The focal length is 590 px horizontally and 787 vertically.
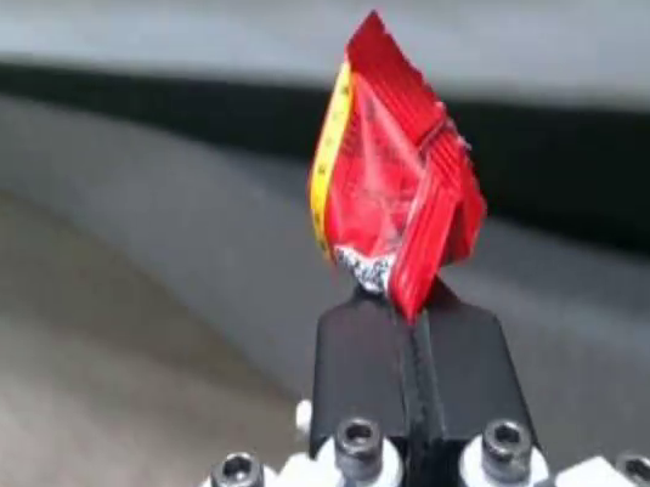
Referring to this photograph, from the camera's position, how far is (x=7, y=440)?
446 mm

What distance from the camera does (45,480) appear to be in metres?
0.42

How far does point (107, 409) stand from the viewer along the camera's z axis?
1.513 ft

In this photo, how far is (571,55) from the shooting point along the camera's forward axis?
321 millimetres

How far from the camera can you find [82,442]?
441 mm

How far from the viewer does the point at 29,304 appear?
52.8 cm

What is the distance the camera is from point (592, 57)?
31.7 cm

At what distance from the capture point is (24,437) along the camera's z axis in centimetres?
44.7

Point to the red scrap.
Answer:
(393, 181)
